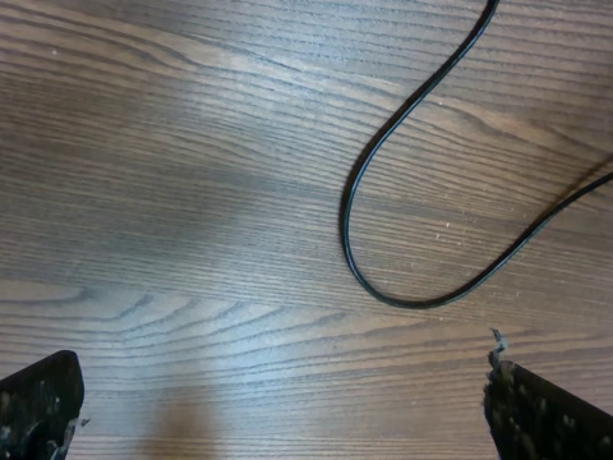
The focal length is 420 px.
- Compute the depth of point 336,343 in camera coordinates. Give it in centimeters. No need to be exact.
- roughly 32 centimeters
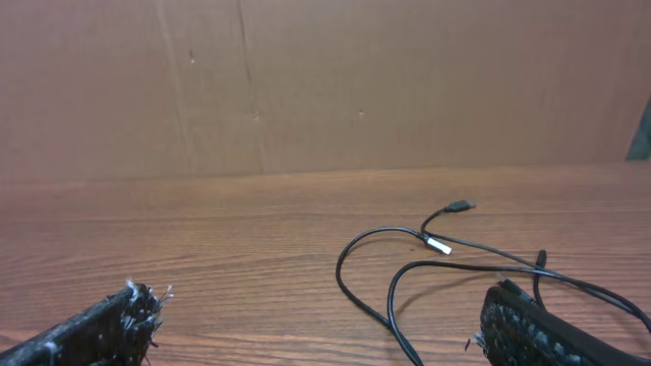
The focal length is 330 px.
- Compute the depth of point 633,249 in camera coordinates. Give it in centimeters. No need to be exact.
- roughly 38 centimeters
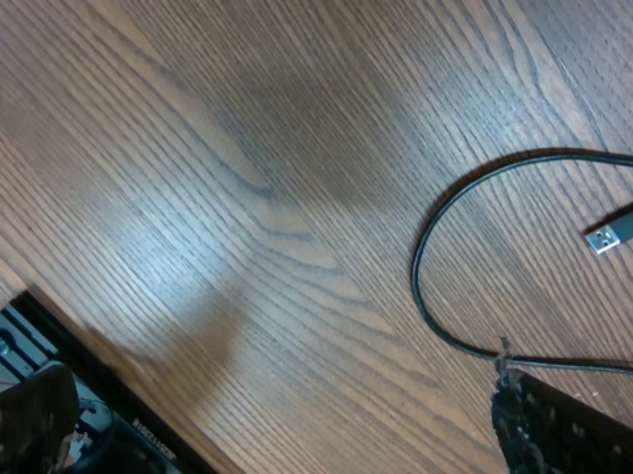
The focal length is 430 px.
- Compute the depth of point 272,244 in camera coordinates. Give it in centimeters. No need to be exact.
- roughly 28 centimeters
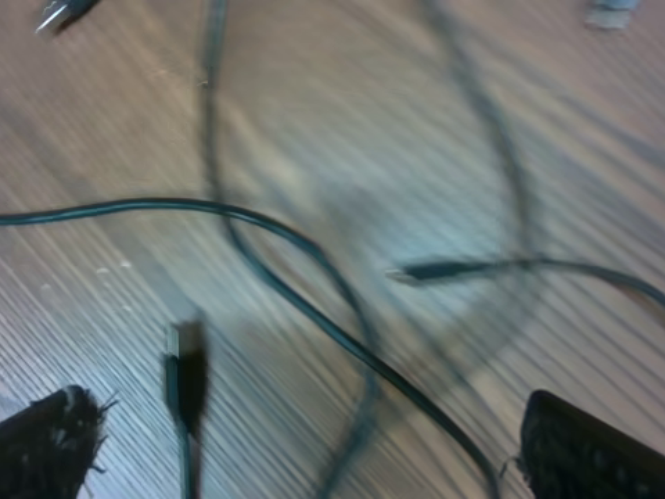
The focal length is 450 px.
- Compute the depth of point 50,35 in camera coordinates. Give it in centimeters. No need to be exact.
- roughly 20 centimeters
